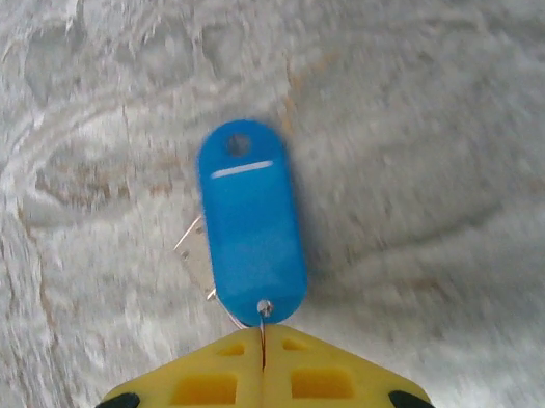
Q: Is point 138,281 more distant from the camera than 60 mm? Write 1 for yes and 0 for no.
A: 1
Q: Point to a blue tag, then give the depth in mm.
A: 250,220, 95 mm
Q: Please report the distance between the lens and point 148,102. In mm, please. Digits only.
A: 110
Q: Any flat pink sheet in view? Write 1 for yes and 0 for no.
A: 0
